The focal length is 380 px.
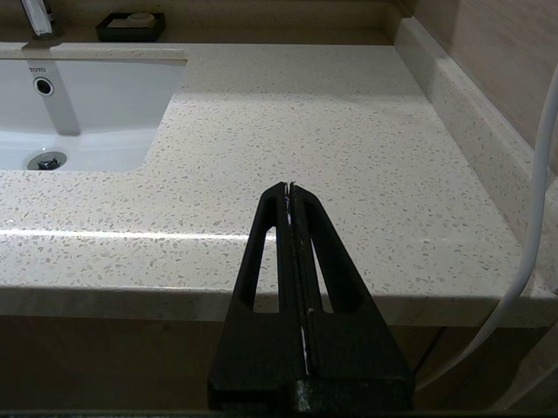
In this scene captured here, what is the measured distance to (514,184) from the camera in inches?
10.54

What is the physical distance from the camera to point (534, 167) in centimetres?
22.9

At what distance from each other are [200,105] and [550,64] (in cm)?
30.9

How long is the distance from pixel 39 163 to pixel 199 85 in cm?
30.2

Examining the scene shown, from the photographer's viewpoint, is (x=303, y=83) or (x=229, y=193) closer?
(x=229, y=193)

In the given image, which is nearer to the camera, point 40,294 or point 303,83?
point 40,294

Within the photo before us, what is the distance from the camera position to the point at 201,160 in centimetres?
33.2

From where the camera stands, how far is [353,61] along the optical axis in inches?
19.42

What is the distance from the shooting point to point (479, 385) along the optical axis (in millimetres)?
326

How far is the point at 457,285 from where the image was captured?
23.7 centimetres

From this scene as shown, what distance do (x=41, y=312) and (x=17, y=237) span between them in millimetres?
57

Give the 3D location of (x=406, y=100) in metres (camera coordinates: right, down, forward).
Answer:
(0.137, -0.118, 0.413)

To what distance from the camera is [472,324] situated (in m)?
0.248

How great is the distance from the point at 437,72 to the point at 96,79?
47.0cm

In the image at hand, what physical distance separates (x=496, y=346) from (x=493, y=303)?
0.095m

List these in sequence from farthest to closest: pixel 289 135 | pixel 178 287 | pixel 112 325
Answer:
pixel 289 135, pixel 112 325, pixel 178 287

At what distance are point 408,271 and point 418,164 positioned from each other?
0.390 ft

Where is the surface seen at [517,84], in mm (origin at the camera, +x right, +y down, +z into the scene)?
(181, -95, 292)

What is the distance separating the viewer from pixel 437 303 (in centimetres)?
23.6

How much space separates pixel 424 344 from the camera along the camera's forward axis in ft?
0.923

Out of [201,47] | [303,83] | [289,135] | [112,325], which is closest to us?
[112,325]

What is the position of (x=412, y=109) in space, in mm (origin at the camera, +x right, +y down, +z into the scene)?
(138, -104, 397)
